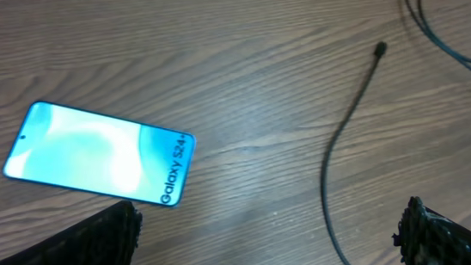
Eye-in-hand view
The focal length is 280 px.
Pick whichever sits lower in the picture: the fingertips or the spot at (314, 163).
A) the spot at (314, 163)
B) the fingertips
B)
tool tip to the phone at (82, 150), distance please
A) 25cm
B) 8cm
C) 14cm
A)
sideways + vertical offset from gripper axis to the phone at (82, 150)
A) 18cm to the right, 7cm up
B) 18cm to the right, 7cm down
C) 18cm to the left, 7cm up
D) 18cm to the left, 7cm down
D)
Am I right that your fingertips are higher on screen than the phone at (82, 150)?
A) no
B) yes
A)
